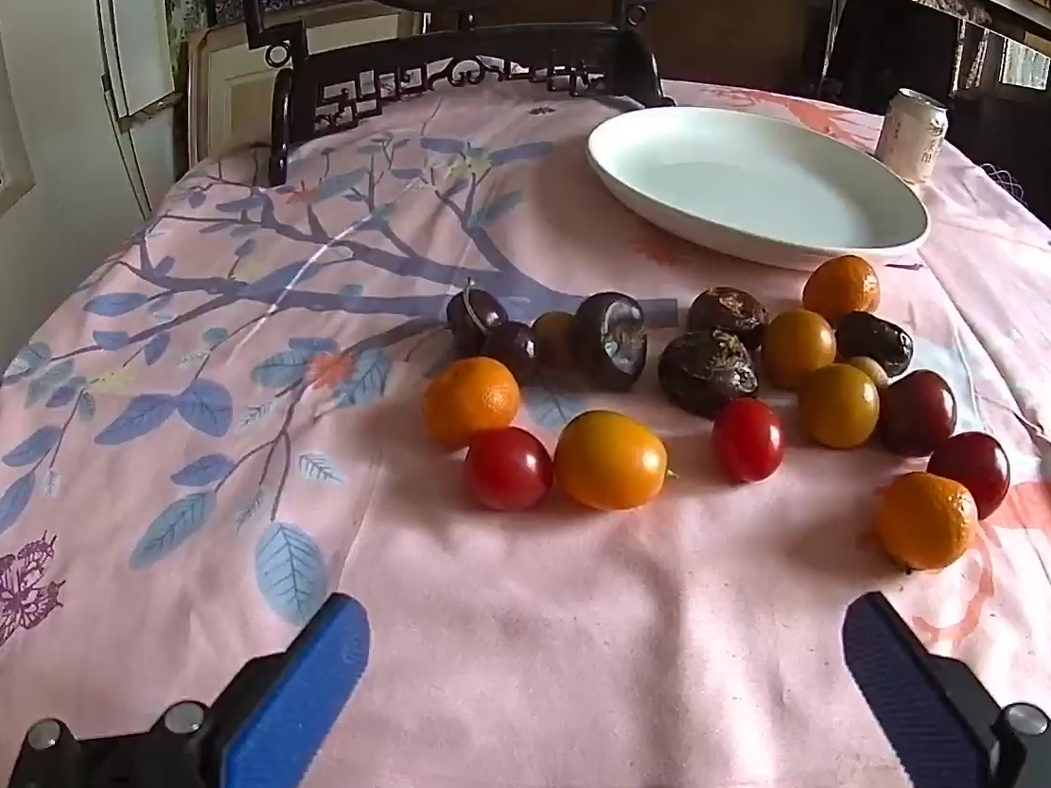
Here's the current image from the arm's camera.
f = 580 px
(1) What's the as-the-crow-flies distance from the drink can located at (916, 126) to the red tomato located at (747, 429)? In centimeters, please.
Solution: 45.0 centimeters
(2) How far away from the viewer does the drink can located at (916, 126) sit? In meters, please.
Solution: 0.449 meters
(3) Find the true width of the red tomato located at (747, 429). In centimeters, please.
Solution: 2.7 centimeters
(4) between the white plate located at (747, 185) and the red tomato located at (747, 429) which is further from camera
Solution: the white plate
